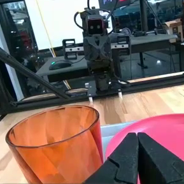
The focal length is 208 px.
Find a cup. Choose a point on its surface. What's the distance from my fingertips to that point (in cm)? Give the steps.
Where the fingertips would meet: pixel (139, 140), depth ≈ 10.9 cm
Cup: pixel (58, 146), depth ≈ 16.8 cm
Ahead = object depth − fingertip depth = 16.8 − 10.9 = 5.9 cm
Right of the fingertips ≈ -6.0 cm
Down from the fingertips ≈ 1.5 cm
Total distance = √(ahead² + right² + down²) = √(5.9² + (-6.0)² + 1.5²) = 8.5 cm
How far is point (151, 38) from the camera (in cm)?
118.0
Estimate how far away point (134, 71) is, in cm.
391.3
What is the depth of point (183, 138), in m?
0.424
